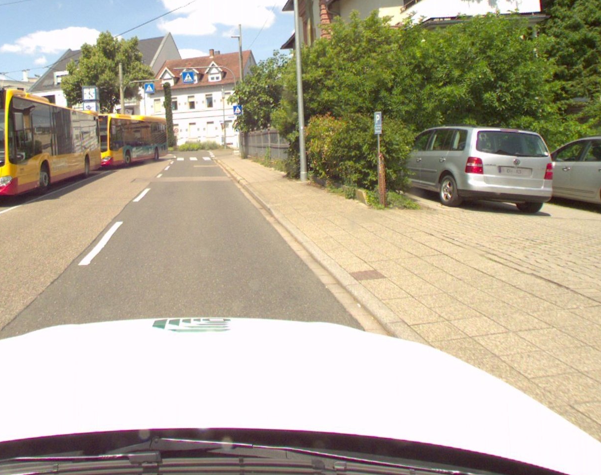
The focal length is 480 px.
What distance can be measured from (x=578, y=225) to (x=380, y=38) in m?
7.08

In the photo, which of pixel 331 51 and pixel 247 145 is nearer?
pixel 331 51

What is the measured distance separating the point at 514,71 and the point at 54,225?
1207 cm

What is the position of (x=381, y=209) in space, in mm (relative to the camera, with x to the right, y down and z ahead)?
(1384, -541, 9381)

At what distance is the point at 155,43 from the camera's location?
66682 mm

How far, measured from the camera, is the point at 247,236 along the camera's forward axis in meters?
7.57

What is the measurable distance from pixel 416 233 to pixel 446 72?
26.6ft

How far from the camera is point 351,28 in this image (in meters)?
13.5

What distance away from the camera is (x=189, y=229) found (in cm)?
800

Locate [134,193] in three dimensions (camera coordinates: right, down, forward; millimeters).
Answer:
(-4657, -1108, 12976)

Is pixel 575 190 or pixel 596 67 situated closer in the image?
pixel 575 190

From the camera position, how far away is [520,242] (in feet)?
22.6

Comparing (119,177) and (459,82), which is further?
(119,177)

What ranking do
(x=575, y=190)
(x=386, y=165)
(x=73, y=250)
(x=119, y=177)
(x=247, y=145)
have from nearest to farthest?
(x=73, y=250)
(x=386, y=165)
(x=575, y=190)
(x=119, y=177)
(x=247, y=145)

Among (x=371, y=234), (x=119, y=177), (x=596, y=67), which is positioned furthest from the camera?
(x=119, y=177)

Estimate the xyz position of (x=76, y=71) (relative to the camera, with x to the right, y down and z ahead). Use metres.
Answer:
(-21.00, -15.14, 40.47)

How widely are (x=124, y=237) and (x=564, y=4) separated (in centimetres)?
1609

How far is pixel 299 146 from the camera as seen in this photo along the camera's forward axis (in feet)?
46.6

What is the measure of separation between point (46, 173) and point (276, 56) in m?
18.1

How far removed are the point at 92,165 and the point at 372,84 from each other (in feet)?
41.5

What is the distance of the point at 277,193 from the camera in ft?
38.8

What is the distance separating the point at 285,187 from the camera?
42.3 ft

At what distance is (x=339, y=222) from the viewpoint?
8.25 metres
